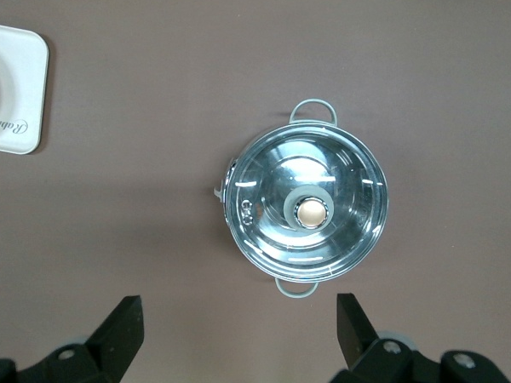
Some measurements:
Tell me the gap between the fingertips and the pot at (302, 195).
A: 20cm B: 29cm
B: 29cm
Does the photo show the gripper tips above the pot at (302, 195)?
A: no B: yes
A: no
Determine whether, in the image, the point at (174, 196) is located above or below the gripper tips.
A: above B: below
A: above
